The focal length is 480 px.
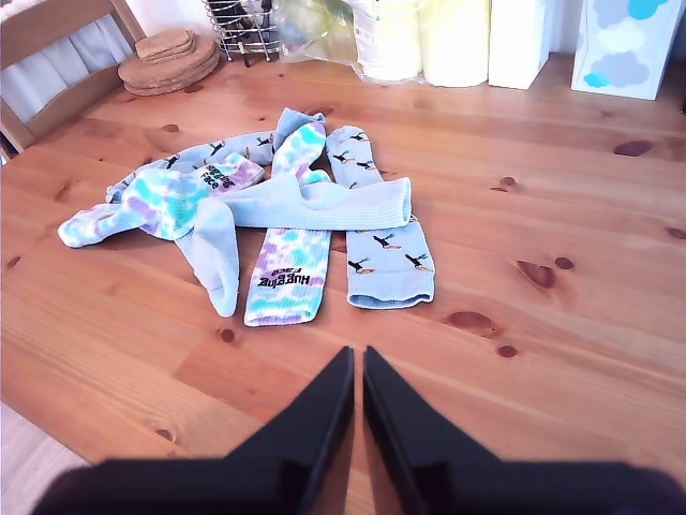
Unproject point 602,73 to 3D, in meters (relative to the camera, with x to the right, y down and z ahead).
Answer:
(0.309, -0.228, 0.597)

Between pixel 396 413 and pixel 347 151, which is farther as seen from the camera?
pixel 347 151

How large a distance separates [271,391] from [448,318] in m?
0.16

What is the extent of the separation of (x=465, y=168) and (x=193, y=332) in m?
0.34

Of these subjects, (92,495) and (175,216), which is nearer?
(92,495)

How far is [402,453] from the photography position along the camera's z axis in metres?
0.08

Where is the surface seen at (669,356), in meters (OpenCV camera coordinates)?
(0.235, 0.071, 0.358)

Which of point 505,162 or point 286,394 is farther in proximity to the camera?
point 505,162

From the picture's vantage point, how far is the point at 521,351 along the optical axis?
38.3cm

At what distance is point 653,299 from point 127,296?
1.618ft

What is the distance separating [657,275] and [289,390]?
322 mm

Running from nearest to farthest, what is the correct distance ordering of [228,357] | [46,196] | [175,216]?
[228,357]
[175,216]
[46,196]

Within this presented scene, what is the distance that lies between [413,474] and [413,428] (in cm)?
1.5

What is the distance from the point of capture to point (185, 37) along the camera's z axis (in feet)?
2.95

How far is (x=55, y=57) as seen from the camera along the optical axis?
2.813ft

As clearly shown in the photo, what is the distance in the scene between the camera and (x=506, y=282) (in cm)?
43.3

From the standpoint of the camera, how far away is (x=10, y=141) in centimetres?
81.2

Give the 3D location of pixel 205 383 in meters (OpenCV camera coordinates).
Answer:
(-0.124, 0.106, 0.417)

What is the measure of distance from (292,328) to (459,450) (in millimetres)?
368

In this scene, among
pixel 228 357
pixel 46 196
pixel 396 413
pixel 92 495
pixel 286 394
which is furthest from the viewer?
pixel 46 196

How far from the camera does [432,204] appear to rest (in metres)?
0.53

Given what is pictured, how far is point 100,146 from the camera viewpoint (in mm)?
765

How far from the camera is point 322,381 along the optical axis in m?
0.11
